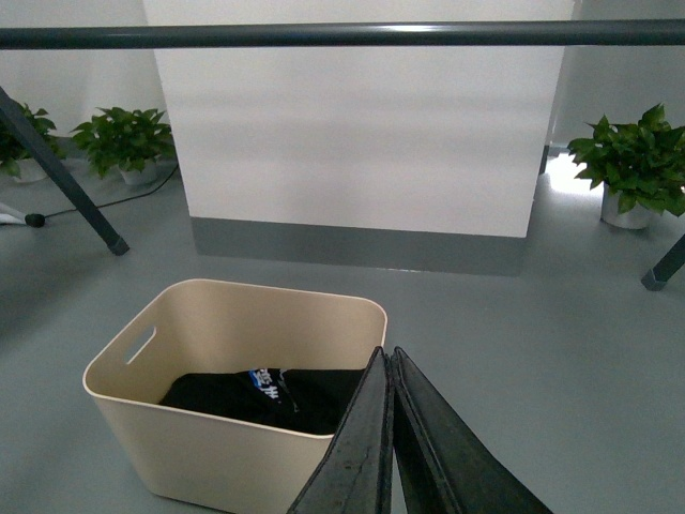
Distance of pixel (132, 259) from the lens?
Answer:
Roughly 121.4 cm
depth from camera for pixel (341, 316)
Answer:
Roughly 66.4 cm
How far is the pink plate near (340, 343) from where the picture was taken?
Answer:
No pink plate in view
